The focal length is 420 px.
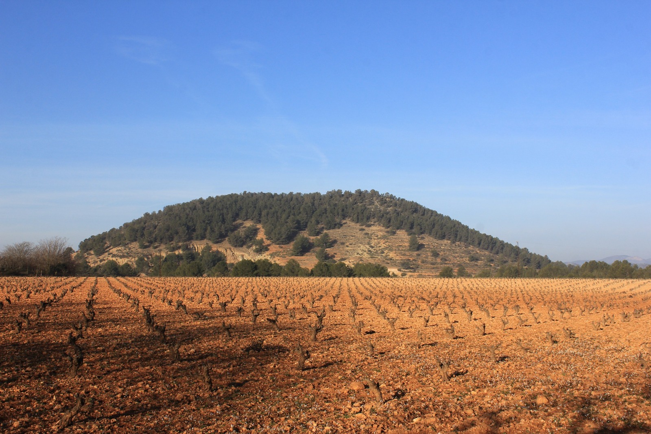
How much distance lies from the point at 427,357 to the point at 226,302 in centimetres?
1454

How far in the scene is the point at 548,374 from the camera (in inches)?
409

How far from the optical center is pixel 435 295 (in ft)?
122

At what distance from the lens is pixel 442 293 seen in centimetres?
3984

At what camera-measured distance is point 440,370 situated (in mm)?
10531

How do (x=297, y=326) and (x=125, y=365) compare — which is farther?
(x=297, y=326)

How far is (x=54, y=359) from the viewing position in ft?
36.2

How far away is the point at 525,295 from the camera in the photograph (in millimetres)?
39656

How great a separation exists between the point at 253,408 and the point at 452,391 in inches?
167

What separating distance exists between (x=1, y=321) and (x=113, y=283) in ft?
108

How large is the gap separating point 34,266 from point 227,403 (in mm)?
76635

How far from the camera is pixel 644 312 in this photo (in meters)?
25.7

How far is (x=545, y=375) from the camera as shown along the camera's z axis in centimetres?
1033

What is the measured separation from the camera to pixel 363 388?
367 inches

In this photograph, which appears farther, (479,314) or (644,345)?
(479,314)

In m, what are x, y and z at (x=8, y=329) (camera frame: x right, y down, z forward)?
(-11.11, 3.93, 14.88)

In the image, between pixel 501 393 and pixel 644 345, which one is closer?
pixel 501 393

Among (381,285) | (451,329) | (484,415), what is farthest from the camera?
(381,285)

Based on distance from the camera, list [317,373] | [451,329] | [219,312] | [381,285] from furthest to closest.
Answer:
[381,285] → [219,312] → [451,329] → [317,373]

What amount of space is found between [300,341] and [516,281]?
58.8 m

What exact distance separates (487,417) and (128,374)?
26.0 feet

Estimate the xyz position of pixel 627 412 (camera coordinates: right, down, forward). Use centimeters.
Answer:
(559, 362, 786)

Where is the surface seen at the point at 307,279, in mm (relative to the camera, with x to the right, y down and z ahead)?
(-2757, 9511, 64562)
